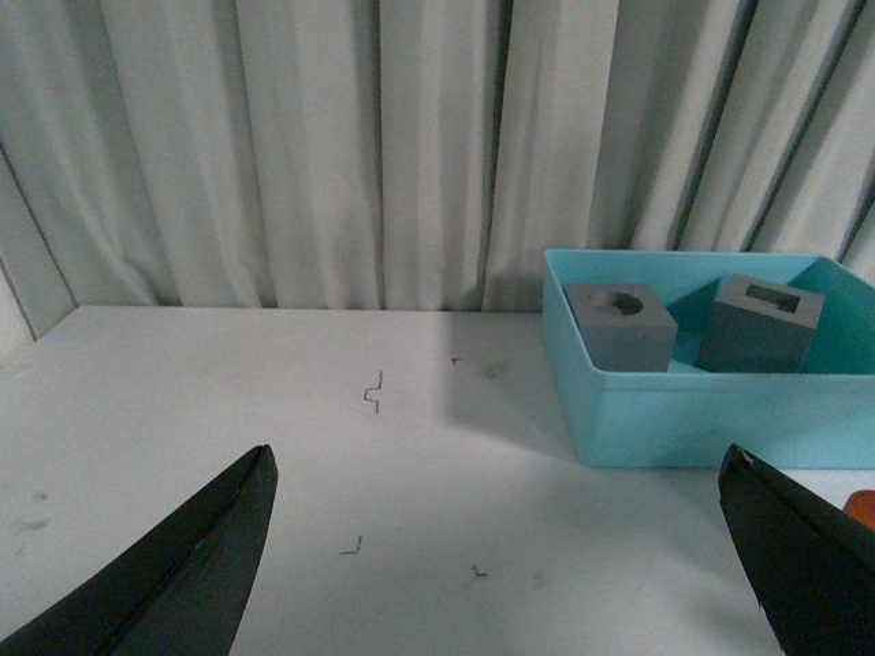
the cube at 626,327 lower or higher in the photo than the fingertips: higher
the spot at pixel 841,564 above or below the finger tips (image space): below
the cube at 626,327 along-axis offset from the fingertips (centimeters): 35.0
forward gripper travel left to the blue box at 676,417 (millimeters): 253
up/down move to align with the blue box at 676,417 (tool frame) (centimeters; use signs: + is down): 19.4
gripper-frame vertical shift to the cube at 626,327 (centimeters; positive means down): 16.8
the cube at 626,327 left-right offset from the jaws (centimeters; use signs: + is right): 16.2
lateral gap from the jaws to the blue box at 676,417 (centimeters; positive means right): 17.5
